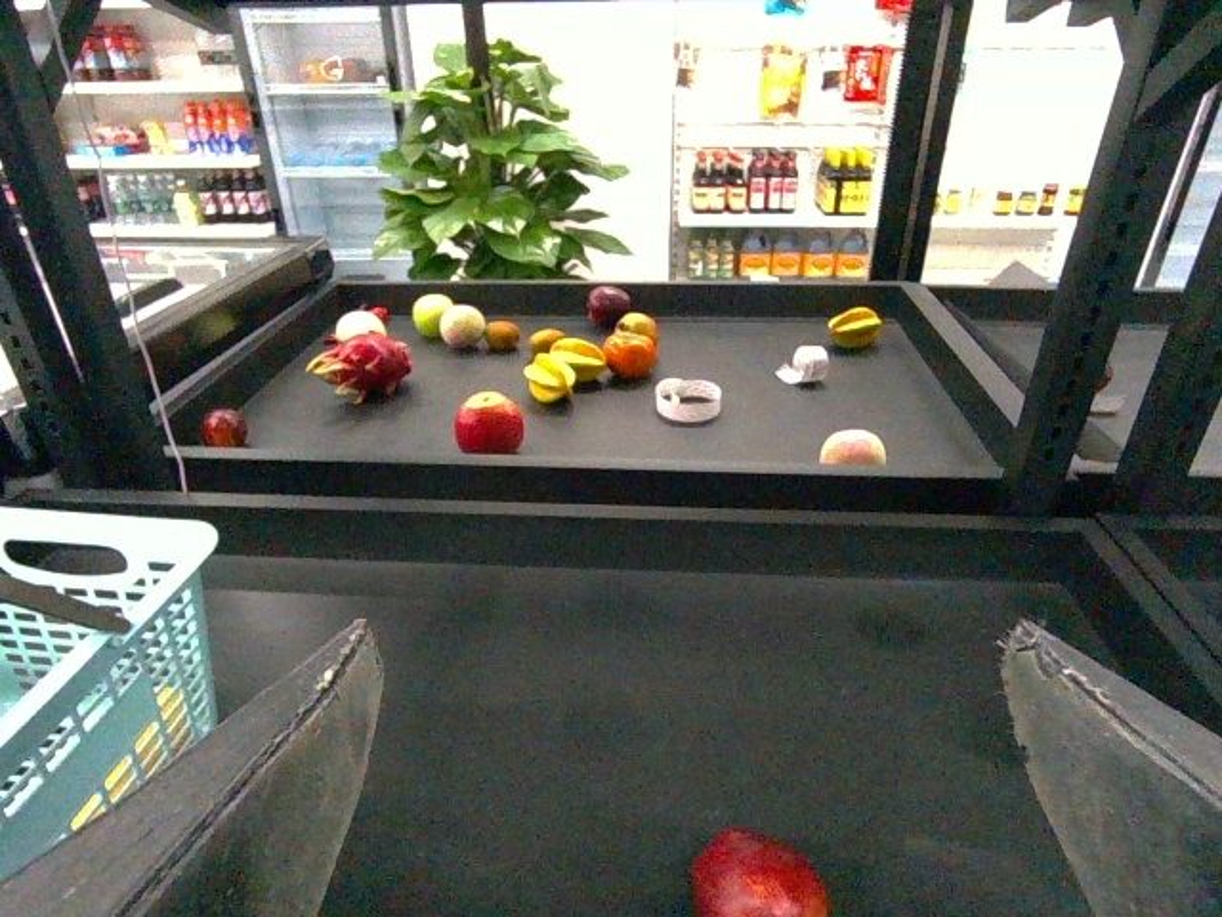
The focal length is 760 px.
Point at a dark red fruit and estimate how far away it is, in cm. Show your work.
Location: (758, 877)
Edge pixels: (692, 872), (816, 872)
Apparent size = 816 - 692 = 124 px
Real size: about 8.0 cm
Depth = focal length * real size / apparent size = 760 * 8.0 / 124 = 49.0 cm
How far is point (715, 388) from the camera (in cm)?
111.8
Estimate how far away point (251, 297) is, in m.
1.278
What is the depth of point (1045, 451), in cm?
77.1
